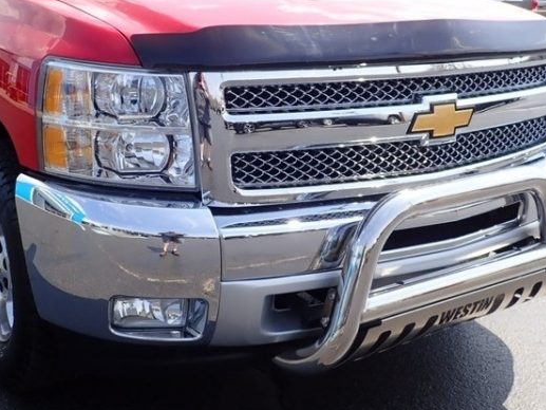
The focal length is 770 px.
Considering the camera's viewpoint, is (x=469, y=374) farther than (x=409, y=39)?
Yes

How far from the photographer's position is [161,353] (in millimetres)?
2207

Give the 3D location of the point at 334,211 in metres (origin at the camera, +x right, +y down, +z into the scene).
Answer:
(0.17, 0.02, 2.22)

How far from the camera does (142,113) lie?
2.08m

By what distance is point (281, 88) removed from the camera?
2.14 metres

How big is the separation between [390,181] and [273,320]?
1.80ft

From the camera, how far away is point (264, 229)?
210 centimetres

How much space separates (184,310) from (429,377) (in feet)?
4.25

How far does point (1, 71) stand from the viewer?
240 centimetres

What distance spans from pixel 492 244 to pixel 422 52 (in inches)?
26.7

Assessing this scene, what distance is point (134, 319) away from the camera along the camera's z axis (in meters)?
2.19

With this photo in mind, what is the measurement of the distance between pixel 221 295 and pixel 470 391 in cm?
133

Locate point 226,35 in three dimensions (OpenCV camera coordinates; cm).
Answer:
(-12, -46, 206)

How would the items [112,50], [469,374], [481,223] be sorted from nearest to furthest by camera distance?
1. [112,50]
2. [481,223]
3. [469,374]

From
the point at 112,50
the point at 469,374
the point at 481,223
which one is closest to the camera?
the point at 112,50

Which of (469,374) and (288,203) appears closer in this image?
(288,203)

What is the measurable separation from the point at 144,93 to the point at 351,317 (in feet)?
2.72

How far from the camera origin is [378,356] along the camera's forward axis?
3200mm

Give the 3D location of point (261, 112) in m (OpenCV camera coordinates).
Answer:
(-0.03, -0.25, 2.12)

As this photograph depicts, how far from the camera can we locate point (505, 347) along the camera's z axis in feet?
11.0

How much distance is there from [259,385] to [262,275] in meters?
0.99

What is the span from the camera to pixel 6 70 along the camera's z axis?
2370 millimetres
